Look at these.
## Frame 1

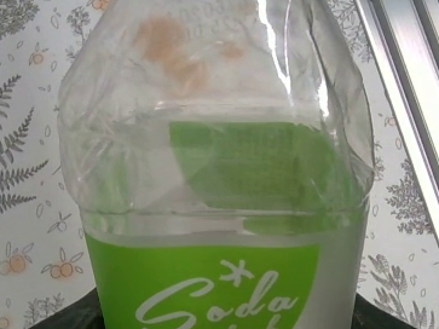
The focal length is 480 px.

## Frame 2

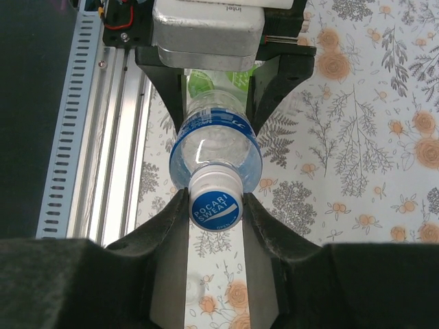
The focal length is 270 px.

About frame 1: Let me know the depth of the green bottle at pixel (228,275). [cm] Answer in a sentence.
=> It's 7.6 centimeters away.
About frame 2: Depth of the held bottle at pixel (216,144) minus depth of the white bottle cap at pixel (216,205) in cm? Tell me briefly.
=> About 3.5 centimeters further away.
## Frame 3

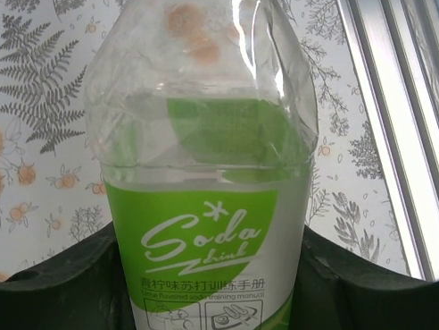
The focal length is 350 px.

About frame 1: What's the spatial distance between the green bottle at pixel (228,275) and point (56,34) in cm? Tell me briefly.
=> Roughly 34.7 centimeters in a straight line.
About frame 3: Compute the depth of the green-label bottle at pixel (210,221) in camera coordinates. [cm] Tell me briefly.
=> Roughly 7.8 centimeters.
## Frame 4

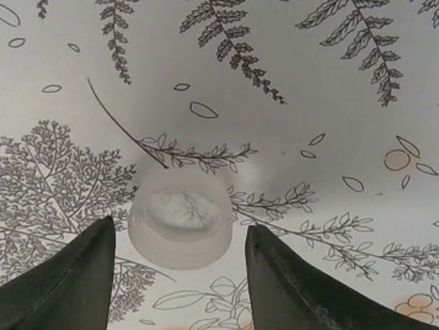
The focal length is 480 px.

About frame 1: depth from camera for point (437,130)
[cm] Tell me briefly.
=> Around 33.8 centimeters.
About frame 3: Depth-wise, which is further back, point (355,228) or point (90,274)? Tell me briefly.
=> point (355,228)
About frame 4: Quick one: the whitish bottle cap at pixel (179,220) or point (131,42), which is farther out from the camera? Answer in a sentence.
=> The whitish bottle cap at pixel (179,220) is more distant.
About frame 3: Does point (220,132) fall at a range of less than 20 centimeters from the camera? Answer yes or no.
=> yes
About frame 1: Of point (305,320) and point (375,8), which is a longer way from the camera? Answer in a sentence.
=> Point (375,8), it's more distant.
